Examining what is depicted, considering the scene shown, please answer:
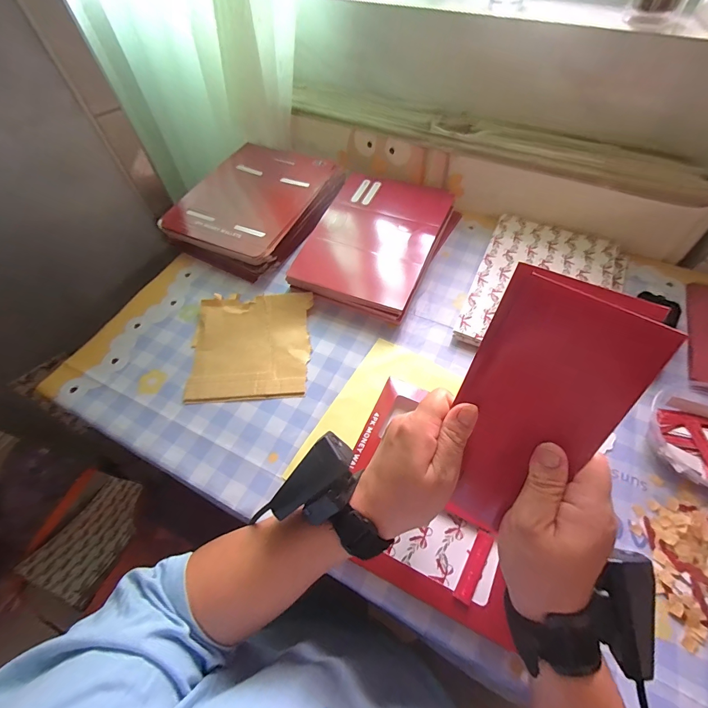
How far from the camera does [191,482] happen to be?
0.378 metres

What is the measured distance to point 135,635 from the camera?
0.232 meters

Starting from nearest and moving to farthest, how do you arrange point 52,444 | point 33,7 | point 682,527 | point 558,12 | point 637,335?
point 637,335
point 682,527
point 33,7
point 558,12
point 52,444

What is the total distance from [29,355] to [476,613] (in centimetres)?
113.7

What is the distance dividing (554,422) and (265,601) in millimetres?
253

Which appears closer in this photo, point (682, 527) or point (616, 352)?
point (616, 352)

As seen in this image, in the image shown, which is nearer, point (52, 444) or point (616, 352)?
point (616, 352)

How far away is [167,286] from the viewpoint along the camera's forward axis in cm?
53.4

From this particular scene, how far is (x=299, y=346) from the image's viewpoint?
1.529 ft

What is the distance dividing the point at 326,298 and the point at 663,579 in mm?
473

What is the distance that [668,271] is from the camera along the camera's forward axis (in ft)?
1.699

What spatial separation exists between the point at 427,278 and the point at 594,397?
34.1cm

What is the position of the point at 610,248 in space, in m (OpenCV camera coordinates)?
(0.388, -0.159, 0.532)

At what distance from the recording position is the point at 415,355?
1.490 feet

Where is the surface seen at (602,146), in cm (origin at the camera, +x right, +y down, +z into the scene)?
(36.9, -30.9, 52.2)

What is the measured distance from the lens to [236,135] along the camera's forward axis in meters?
0.687

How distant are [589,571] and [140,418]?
0.447 metres

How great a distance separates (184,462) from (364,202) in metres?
0.462

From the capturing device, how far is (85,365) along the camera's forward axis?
0.460 meters

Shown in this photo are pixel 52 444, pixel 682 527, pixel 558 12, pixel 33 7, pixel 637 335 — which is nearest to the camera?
pixel 637 335

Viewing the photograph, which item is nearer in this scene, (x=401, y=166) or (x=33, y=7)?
(x=33, y=7)

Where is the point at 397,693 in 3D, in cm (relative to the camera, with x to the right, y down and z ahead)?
(4.2, 32.5, 33.6)

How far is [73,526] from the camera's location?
2.679ft
